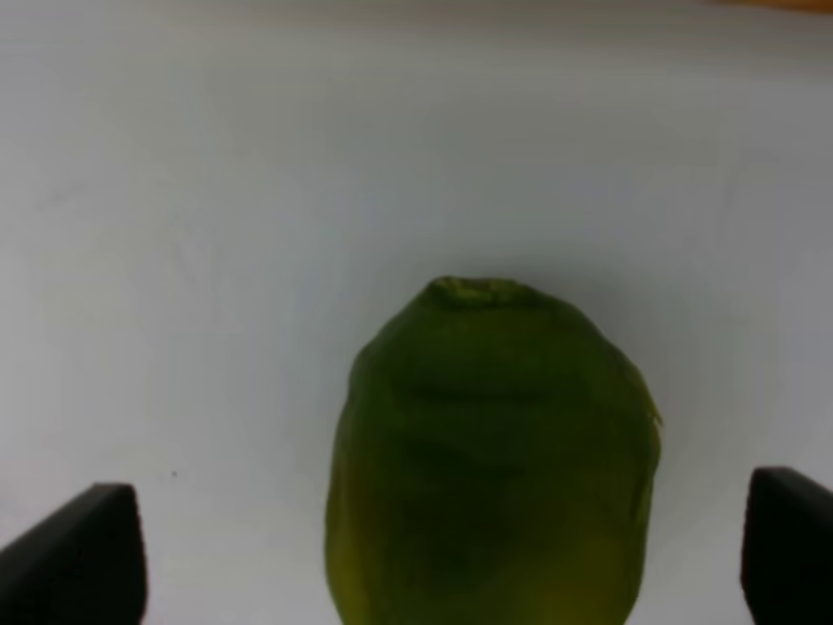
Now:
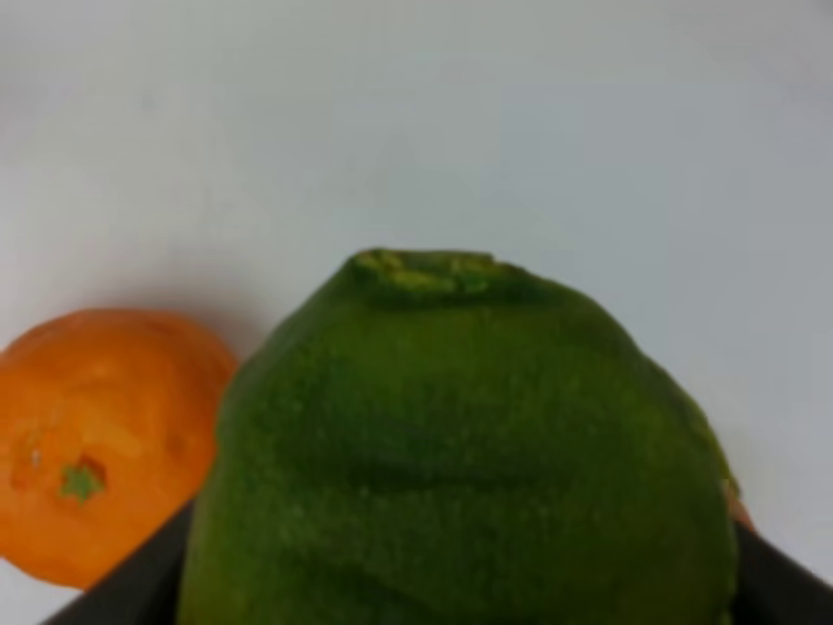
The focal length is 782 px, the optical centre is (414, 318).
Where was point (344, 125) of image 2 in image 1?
[227, 420]
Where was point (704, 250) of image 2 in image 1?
[726, 402]
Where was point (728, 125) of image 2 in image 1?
[688, 244]
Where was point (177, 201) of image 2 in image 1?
hidden
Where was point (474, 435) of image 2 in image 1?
moved
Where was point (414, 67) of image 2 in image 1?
[282, 327]
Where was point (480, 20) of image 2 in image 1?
[337, 249]
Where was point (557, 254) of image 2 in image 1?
hidden
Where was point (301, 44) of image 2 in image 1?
[152, 354]
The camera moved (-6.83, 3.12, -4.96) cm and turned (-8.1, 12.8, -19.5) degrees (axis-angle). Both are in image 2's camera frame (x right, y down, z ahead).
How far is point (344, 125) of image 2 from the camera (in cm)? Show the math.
Match in image 1: (227, 420)
Lens distortion: small
Corrected for the turn = (227, 420) rotated by (8.1, -12.8, 19.5) degrees = (26, 209)
Parallax in x = 26 - 344 = -318 px
Pixels from centre = 26 - 414 = -388 px
Depth = (focal length · move right - pixels from centre · move ahead) / parallax = (782 · (-6.83) - (-388) · (-4.96)) / (-318) = (-5341.06 - 1924.48) / (-318) = -7265.54 / (-318) = 22.8 cm
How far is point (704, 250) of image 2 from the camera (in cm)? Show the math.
Match in image 1: (726, 402)
Lens distortion: small
Corrected for the turn = (726, 402) rotated by (8.1, -12.8, 19.5) degrees = (514, 355)
Parallax in x = 514 - 704 = -190 px
Pixels from centre = 514 - 414 = 100 px
Depth = (focal length · move right - pixels from centre · move ahead) / parallax = (782 · (-6.83) - 100 · (-4.96)) / (-190) = (-5341.06 - (-496)) / (-190) = -4845.06 / (-190) = 25.5 cm
